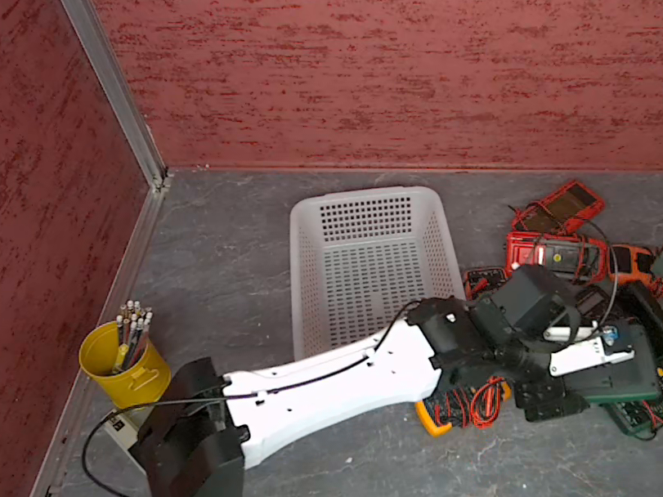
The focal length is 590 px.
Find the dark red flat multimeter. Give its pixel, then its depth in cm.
(562, 210), 113.2 cm
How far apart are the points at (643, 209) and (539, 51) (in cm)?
38.3
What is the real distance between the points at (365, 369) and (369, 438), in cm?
43.4
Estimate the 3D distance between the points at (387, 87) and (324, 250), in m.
0.327
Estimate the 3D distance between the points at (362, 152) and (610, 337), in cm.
74.3
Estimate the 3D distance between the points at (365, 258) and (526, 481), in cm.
46.0
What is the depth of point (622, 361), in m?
0.649
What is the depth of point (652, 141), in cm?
121.7
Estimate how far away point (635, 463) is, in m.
0.870
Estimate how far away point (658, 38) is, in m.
1.027
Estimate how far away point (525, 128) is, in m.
1.184
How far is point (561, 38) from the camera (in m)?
1.025
